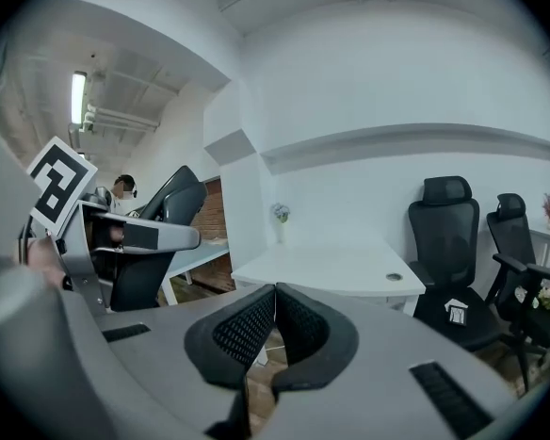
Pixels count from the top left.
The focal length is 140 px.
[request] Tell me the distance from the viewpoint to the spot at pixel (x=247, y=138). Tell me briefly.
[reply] The depth of the spot at pixel (x=247, y=138) is 89 cm.
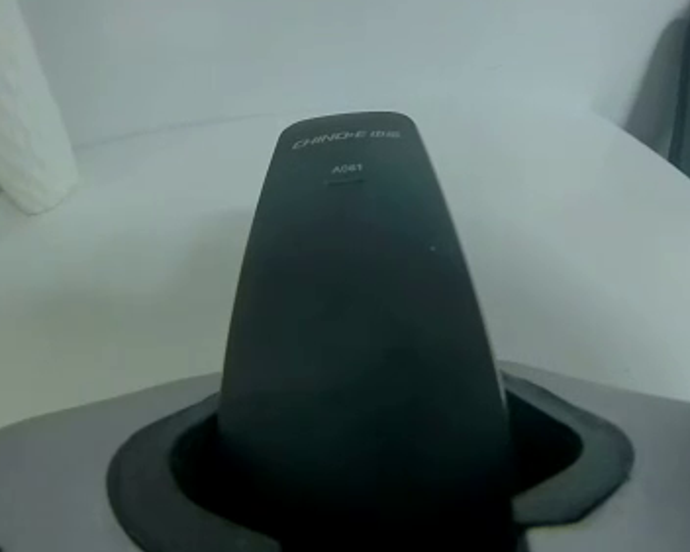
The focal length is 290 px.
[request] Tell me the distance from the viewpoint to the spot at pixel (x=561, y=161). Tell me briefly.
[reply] The depth of the spot at pixel (x=561, y=161) is 24 cm.
